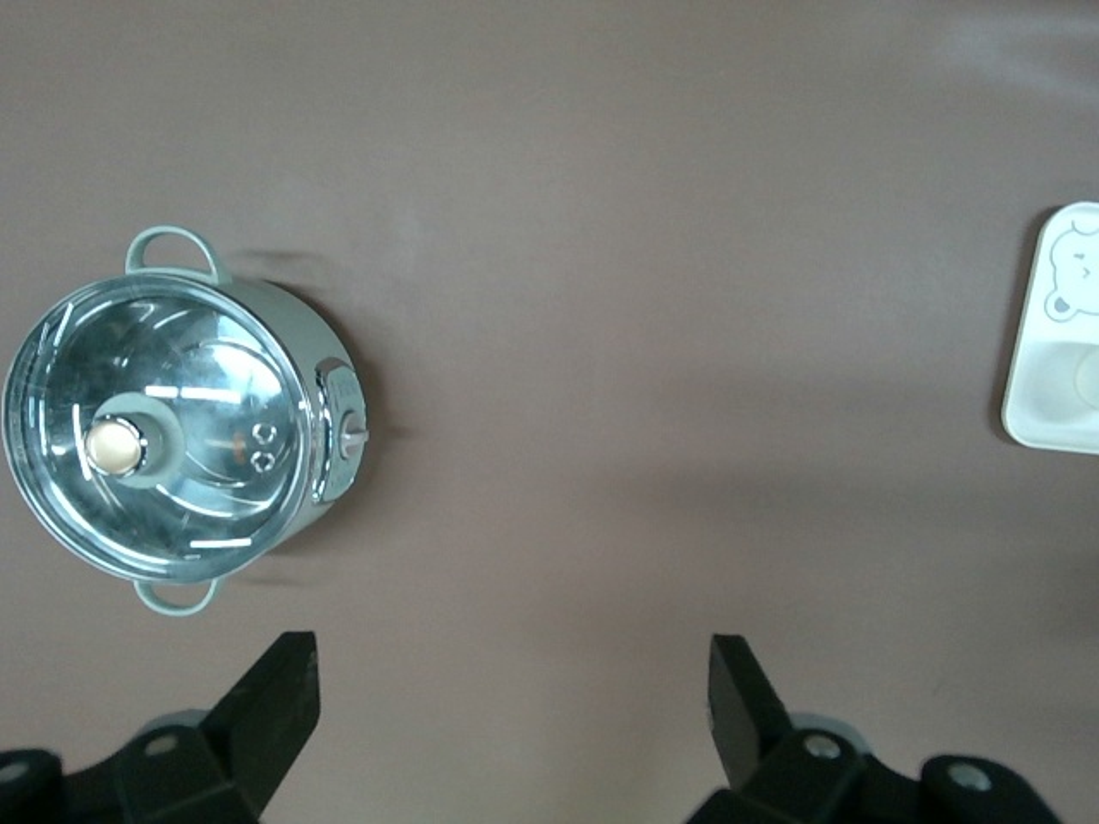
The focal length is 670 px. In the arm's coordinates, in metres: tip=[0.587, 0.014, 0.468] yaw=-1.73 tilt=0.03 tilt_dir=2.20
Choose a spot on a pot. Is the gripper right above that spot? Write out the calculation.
Pot: pixel (169, 467)
Where the gripper would land: (556, 429)
Offset right in the image: about -0.274 m
Offset up in the image: about -0.002 m
Image right, in the arm's axes = (cos(yaw), sin(yaw)) = (cos(-1.73), sin(-1.73)) = (-0.159, -0.987)
Image up, in the arm's axes = (-sin(yaw), cos(yaw)) = (0.987, -0.159)
Move = offset right * image right + offset up * image up = -0.274 * (-0.159, -0.987) + (-0.002) * (0.987, -0.159) = (0.042, 0.271) m
Target = tip + move = (0.587, 0.014) + (0.042, 0.271) = (0.629, 0.285) m
Length of the move = sqrt(0.042^2 + 0.271^2) = 0.274 m
Lined up (within 0.02 m)? 0.274 >= 0.02, so no
